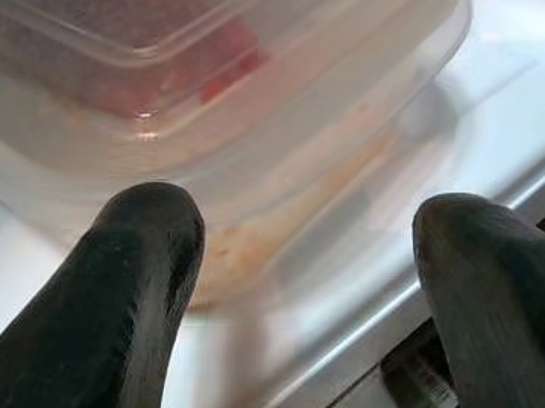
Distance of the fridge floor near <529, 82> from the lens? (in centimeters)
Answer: around 22.3 centimeters
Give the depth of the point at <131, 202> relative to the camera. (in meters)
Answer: around 0.089 meters
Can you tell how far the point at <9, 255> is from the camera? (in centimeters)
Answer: around 18.8 centimeters
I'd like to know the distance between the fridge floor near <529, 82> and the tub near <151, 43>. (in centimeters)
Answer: around 13.6 centimeters
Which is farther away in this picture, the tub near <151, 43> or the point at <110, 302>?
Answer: the tub near <151, 43>
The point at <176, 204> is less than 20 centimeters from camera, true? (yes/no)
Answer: yes
